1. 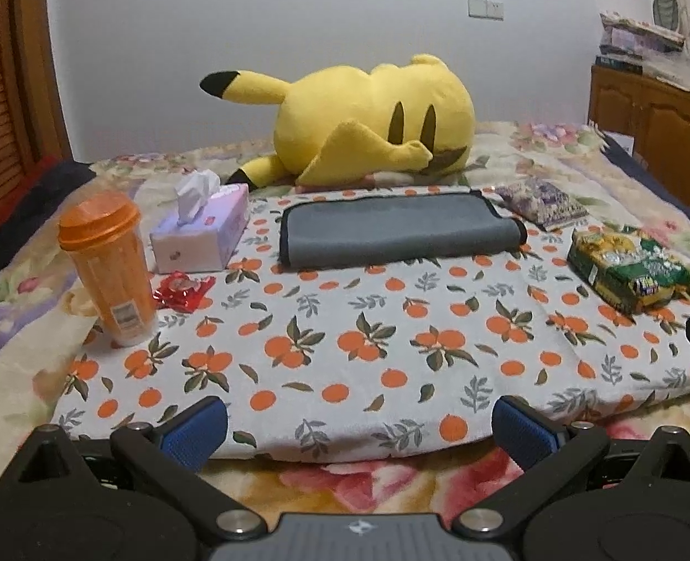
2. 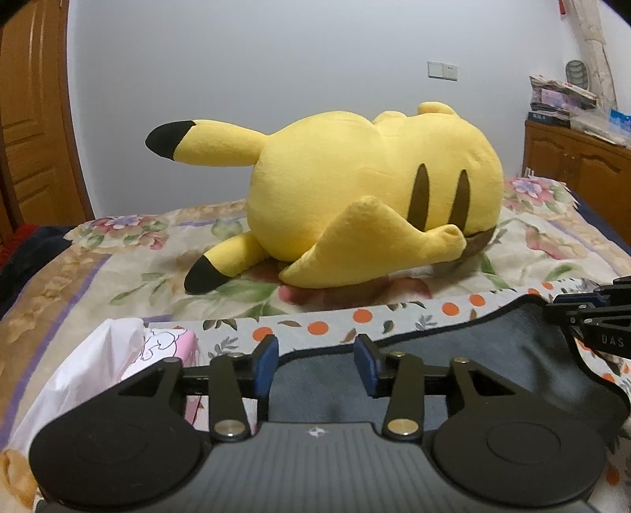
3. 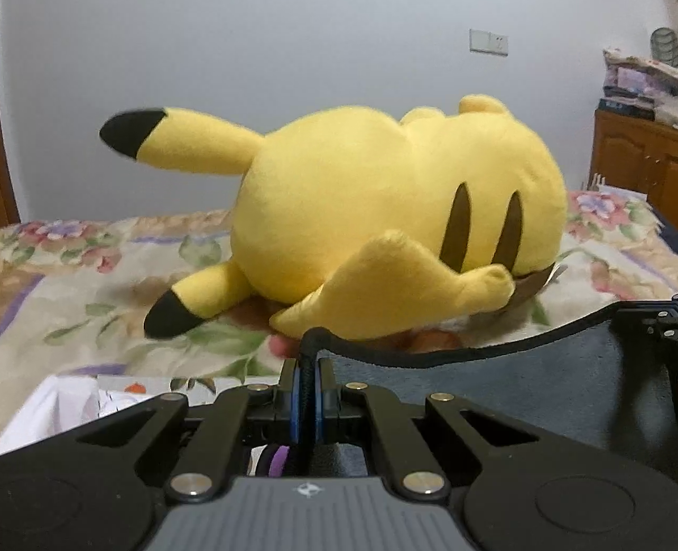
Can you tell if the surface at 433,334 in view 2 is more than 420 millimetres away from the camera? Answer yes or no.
No
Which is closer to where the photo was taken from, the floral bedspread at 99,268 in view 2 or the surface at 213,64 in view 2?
Should be the floral bedspread at 99,268 in view 2.
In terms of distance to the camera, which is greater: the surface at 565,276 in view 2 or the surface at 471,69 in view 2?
The more distant is the surface at 471,69 in view 2.
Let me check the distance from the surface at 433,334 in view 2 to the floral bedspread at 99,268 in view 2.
Roughly 555 millimetres in a straight line.
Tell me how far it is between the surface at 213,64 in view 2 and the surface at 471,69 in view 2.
Somewhere around 1328 millimetres.
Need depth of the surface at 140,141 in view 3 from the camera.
332 millimetres from the camera.
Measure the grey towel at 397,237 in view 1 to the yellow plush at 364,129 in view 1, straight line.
roughly 250 millimetres
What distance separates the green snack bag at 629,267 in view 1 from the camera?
Somewhere near 379 millimetres.
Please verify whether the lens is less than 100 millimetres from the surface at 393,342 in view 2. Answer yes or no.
No
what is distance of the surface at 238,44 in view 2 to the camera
The camera is 1029 millimetres from the surface at 238,44 in view 2.
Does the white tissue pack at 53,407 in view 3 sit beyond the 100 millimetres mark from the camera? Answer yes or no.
Yes
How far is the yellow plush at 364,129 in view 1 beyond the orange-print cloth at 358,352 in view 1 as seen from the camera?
That's about 287 millimetres.
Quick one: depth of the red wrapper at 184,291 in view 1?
Roughly 429 millimetres from the viewpoint.
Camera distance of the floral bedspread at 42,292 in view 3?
432 millimetres from the camera.
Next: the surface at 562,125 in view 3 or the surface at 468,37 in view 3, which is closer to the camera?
The surface at 468,37 in view 3 is closer to the camera.
